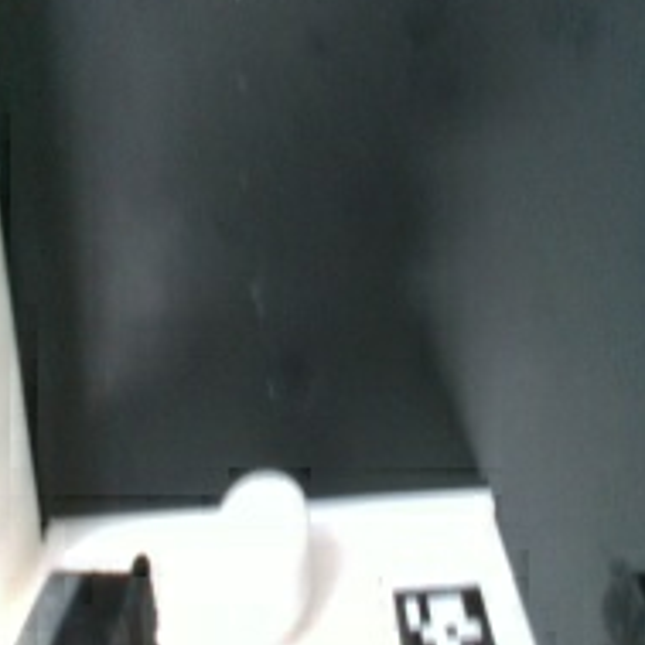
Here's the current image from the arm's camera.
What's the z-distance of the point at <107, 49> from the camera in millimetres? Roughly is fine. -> 117
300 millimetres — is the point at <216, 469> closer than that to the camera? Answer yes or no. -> yes
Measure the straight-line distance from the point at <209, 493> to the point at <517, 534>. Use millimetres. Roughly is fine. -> 83
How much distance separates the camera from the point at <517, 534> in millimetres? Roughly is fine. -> 146
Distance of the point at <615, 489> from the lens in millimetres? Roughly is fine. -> 144
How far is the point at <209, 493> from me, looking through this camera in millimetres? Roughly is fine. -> 140
